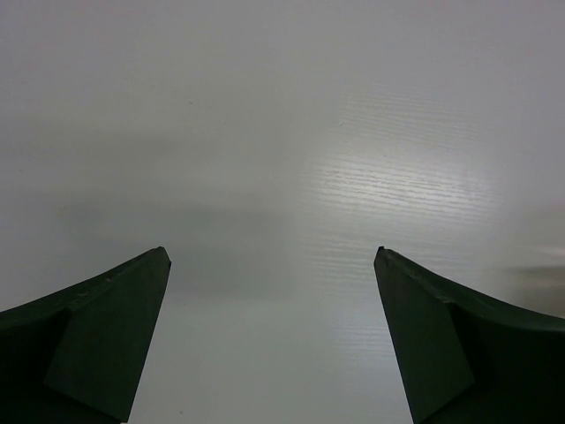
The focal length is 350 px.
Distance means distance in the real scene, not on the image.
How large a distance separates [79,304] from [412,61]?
280 millimetres

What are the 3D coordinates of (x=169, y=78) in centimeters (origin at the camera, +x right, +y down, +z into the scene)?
(-8.9, -10.3, 26.3)

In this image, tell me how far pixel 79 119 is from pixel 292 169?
16.8 centimetres

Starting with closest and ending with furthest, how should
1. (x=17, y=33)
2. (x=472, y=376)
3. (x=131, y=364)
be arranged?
(x=472, y=376), (x=131, y=364), (x=17, y=33)

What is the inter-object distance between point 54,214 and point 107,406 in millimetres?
218

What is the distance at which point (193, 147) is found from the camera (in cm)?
26.9

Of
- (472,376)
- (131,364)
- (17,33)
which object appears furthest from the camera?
(17,33)

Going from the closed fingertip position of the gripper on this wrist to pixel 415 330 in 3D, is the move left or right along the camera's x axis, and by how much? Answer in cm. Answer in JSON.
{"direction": "right", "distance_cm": 4.6}

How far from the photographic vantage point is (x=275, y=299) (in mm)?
285

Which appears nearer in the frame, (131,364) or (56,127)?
(131,364)

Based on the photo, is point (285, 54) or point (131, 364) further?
point (285, 54)

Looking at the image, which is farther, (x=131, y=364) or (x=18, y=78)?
(x=18, y=78)

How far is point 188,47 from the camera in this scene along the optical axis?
0.262 meters

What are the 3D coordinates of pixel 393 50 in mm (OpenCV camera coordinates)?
(85, -128, 271)

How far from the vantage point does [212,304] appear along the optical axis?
28.2 cm

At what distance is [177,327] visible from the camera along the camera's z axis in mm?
281

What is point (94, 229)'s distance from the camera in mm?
270

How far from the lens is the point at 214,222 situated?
0.275 m

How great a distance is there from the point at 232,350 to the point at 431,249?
7.32 inches

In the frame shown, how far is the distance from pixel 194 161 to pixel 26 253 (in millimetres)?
150

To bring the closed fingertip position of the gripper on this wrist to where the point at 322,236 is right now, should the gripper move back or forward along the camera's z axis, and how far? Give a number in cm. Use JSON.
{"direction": "forward", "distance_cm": 13.3}

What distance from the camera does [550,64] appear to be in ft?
0.920

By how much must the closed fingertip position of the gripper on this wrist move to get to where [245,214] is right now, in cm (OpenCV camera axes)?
(-2.5, -1.7, 12.7)

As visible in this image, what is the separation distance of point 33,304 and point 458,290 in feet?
0.369

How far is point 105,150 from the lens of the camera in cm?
26.5

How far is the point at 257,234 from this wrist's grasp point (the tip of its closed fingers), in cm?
13.0

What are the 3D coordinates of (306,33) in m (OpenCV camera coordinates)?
(0.016, -0.139, 0.266)
